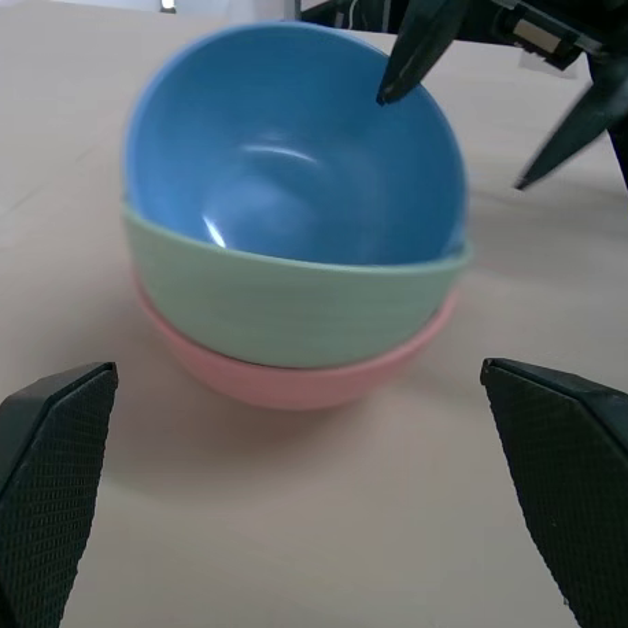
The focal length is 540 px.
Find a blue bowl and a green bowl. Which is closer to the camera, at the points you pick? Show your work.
Blue bowl: at (265, 150), depth ~ 26.0 cm
Green bowl: at (258, 309), depth ~ 16.8 cm
Compare the depths: 16.8 < 26.0
Answer: green bowl
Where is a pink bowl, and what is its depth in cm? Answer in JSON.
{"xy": [295, 390], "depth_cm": 19.4}
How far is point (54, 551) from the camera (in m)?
0.07
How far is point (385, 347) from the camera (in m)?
0.19
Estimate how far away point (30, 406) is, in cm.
7.3
